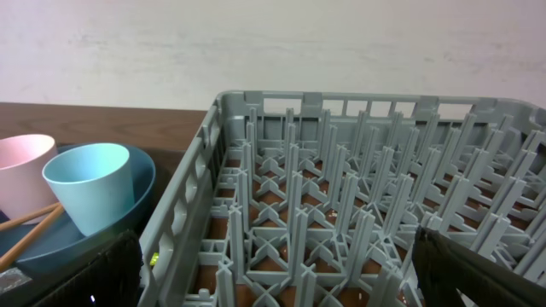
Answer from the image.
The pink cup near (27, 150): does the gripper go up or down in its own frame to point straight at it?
To aim directly at the pink cup near (27, 150), the end effector must shift, in its own frame, down.

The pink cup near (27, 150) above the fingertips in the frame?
Yes.

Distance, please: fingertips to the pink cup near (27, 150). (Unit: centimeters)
From the fingertips, the distance to the pink cup near (27, 150) comes to 35.0 centimetres.

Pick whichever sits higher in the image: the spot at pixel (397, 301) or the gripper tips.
The gripper tips are higher in the image.

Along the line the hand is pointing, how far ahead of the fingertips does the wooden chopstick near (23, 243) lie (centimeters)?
The gripper's remaining advance to be level with the wooden chopstick near (23, 243) is 11.0 centimetres.

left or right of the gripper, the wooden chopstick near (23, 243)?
From the hand's current position, the wooden chopstick near (23, 243) is to the left.

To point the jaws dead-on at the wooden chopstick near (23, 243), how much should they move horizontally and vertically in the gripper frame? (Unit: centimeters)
The in-plane displacement from the gripper axis to the wooden chopstick near (23, 243) amounts to 21.5 centimetres to the left and 10.0 centimetres down.

